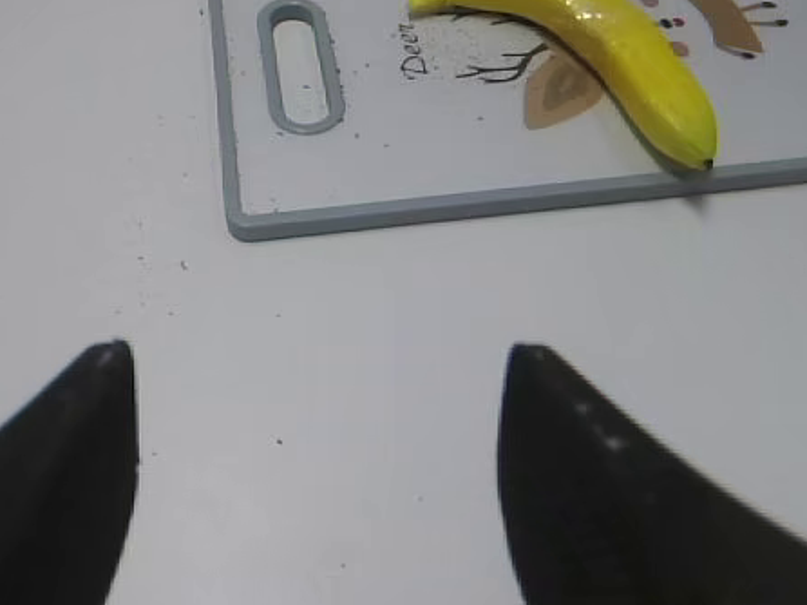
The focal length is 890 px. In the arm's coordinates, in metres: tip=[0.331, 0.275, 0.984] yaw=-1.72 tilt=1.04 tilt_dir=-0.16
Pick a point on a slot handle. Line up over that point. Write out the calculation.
Slot handle: at (301, 66)
Going straight down, the gripper lands: below the image
Error right in the image ~ 0.000 m
Error up in the image ~ 0.310 m
Image right, in the arm's axes = (cos(yaw), sin(yaw)) = (cos(-1.72), sin(-1.72)) = (-0.149, -0.989)
Image up, in the arm's axes = (-sin(yaw), cos(yaw)) = (0.989, -0.149)
Move = error right * image right + error up * image up = 0.000 * (-0.149, -0.989) + 0.310 * (0.989, -0.149) = (0.307, -0.046) m
New position = tip + move = (0.331, 0.275) + (0.307, -0.046) = (0.638, 0.229) m
Length of the move = sqrt(0.307**2 + (-0.046)**2) = 0.310 m
Lined up before moving (within 0.02 m)? 0.310 >= 0.02, so no
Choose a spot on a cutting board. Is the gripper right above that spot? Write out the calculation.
Cutting board: at (478, 192)
Going straight down, the gripper lands: below the image
Error right in the image ~ 0.087 m
Error up in the image ~ 0.215 m
Image right, in the arm's axes = (cos(yaw), sin(yaw)) = (cos(-1.72), sin(-1.72)) = (-0.149, -0.989)
Image up, in the arm's axes = (-sin(yaw), cos(yaw)) = (0.989, -0.149)
Move = error right * image right + error up * image up = 0.087 * (-0.149, -0.989) + 0.215 * (0.989, -0.149) = (0.200, -0.118) m
New position = tip + move = (0.331, 0.275) + (0.200, -0.118) = (0.531, 0.157) m
Length of the move = sqrt(0.200**2 + (-0.118)**2) = 0.232 m
Lined up (within 0.02 m)? 0.232 >= 0.02, so no
